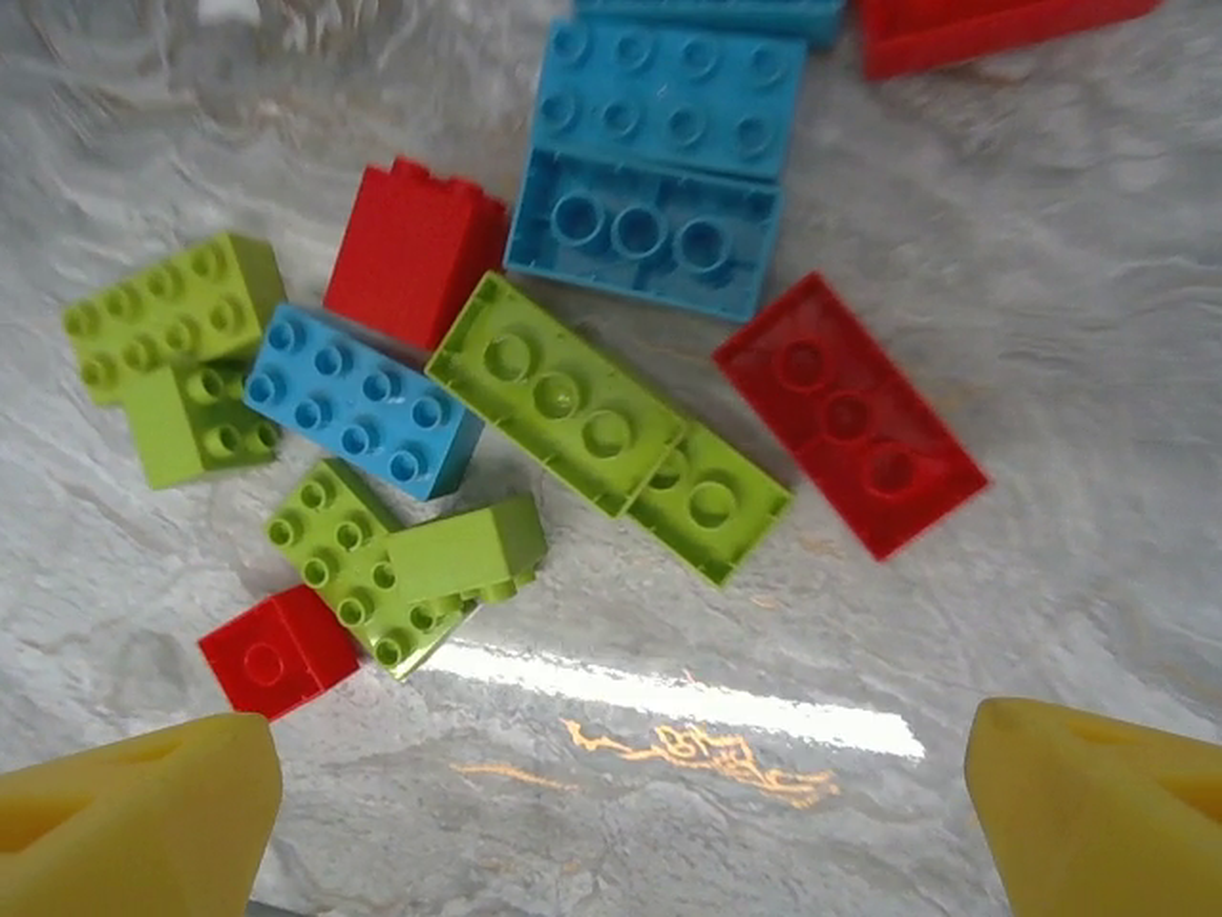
Give me the longest visible dimension of the clamped green brick at x=197, y=306.
Answer: 6.6 centimeters.
Please give distance of the blue brick at x=319, y=383 from the red lego at x=804, y=363.
Answer: It's about 13.1 centimeters.
Hey, how wide's the clamped green brick at x=197, y=306?
Answer: Just about 2.9 centimeters.
I'd like the real length of the blue brick at x=319, y=383, please.
Answer: It comes to about 6.7 centimeters.
Camera-to-red lego at x=804, y=363 range?
Answer: Maybe 17.8 centimeters.
